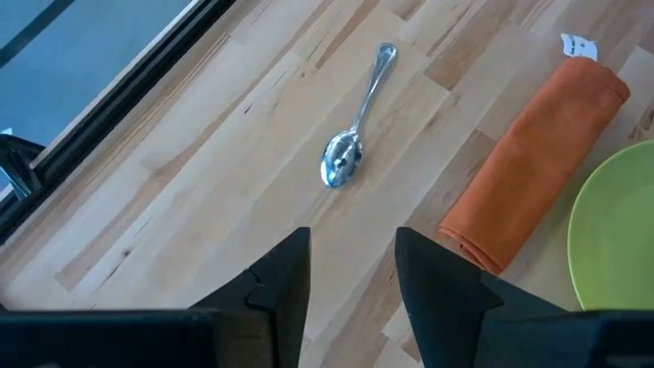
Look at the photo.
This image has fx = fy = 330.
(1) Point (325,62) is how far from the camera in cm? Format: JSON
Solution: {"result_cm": 38.3}
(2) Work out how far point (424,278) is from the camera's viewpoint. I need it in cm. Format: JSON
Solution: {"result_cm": 8.2}
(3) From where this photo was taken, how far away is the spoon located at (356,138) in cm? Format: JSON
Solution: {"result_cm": 35.6}
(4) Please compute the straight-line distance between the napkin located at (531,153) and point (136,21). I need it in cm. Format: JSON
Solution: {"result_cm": 164.8}
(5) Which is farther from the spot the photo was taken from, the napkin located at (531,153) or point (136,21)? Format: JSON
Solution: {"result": "point (136,21)"}
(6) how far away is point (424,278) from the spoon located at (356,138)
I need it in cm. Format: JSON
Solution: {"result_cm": 28.4}
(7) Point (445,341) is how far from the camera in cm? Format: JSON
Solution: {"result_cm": 7.3}
